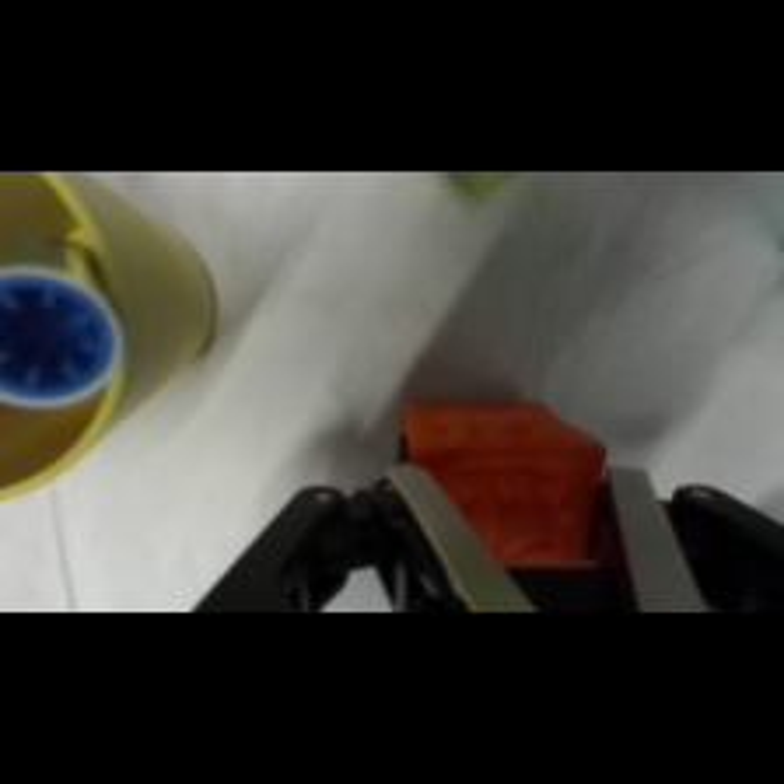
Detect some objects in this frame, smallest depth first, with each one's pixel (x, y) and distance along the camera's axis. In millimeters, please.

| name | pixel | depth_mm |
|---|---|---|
| blue and white cap | [61, 341] | 61 |
| yellow cup | [159, 288] | 99 |

